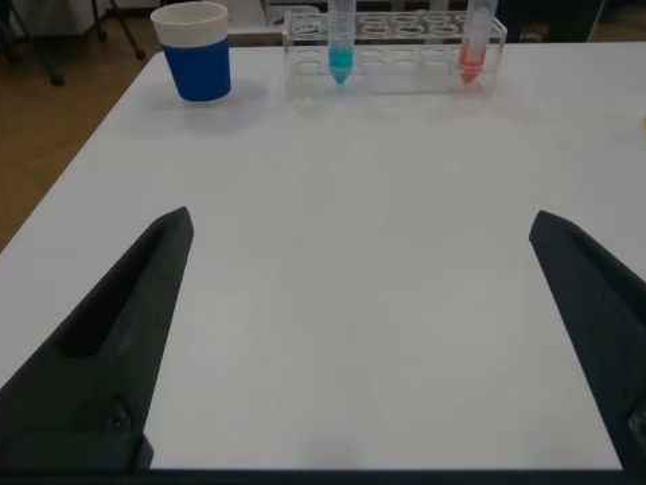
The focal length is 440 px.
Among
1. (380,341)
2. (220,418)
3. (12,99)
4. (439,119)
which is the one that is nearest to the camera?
(220,418)

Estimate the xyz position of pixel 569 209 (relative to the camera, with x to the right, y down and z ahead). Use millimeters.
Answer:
(201, -27, 350)

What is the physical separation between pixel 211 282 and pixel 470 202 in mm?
215

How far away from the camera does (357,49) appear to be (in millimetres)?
576

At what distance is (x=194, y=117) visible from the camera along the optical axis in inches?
18.47

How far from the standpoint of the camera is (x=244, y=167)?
0.40 m

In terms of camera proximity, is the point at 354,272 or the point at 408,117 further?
the point at 408,117

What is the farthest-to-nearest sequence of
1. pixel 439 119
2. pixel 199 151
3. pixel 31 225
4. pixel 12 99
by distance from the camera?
1. pixel 12 99
2. pixel 439 119
3. pixel 199 151
4. pixel 31 225

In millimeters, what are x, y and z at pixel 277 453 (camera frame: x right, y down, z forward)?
(-23, 106, 218)

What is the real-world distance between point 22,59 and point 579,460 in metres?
3.22

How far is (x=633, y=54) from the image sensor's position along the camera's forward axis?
1.915 ft

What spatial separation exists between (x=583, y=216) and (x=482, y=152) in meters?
0.11

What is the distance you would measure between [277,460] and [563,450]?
0.14 meters

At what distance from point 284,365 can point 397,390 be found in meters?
0.07

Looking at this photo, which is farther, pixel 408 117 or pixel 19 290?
pixel 408 117

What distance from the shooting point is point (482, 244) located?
321mm

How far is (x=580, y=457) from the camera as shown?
213 mm

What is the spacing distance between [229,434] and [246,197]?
7.79 inches

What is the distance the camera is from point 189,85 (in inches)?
18.47

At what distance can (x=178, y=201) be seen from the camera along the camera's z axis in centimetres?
36.6

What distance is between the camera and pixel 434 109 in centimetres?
47.5

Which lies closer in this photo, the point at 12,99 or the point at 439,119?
the point at 439,119

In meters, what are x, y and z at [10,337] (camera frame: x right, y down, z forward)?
(-0.195, 0.059, 0.271)
